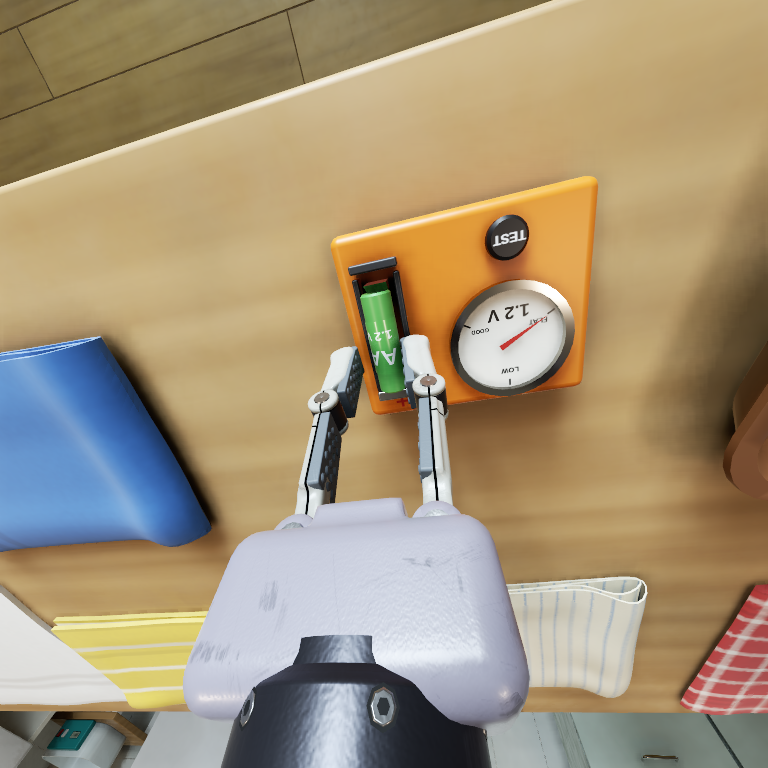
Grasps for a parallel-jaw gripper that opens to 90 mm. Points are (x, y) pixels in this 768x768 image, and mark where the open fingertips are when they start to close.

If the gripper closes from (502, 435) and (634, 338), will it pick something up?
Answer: No

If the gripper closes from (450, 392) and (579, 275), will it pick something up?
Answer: Yes

